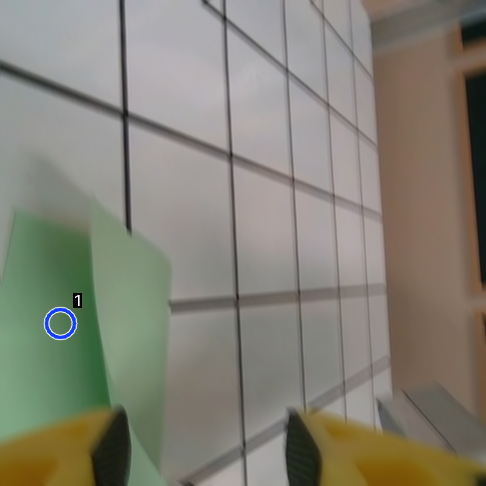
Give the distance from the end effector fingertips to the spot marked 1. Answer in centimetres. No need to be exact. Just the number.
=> 11
